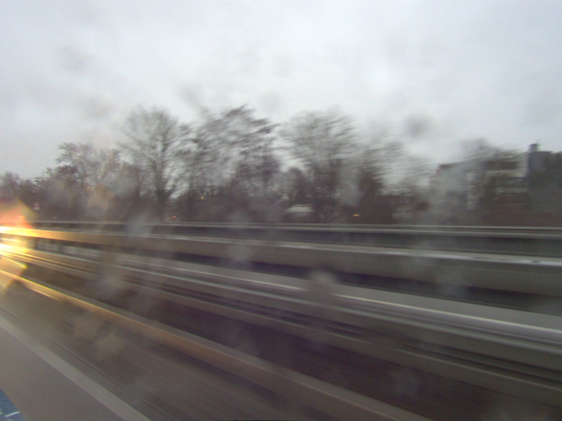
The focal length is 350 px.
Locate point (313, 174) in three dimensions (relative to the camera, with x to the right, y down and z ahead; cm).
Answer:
(219, -241, 2427)

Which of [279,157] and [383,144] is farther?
[279,157]

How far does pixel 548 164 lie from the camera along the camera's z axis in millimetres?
65329

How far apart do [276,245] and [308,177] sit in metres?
19.4

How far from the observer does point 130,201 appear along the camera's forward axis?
38.1 m

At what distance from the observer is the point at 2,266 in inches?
357

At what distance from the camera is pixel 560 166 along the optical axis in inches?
2523

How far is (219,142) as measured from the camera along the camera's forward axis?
30.6 metres

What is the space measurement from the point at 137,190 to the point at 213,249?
28.4m

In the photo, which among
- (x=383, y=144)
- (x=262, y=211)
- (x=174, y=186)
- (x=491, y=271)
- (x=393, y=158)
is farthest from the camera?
(x=174, y=186)

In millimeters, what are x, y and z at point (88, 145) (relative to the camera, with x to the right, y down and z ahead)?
(-25453, -8300, 44848)

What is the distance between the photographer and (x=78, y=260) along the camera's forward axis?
10.1 metres

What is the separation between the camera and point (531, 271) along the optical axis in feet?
7.01

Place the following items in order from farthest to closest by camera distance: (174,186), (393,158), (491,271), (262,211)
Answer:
(174,186) → (262,211) → (393,158) → (491,271)

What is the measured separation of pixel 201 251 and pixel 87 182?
1544 inches

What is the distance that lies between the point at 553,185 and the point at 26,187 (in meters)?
96.1

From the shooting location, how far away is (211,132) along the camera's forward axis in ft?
8.92

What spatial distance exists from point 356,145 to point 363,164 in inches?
74.5

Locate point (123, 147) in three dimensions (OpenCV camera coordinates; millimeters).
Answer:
(-14594, -5628, 31619)

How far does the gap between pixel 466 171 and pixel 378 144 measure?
18.9m

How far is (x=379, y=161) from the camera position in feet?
66.7

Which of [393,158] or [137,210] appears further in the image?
[137,210]
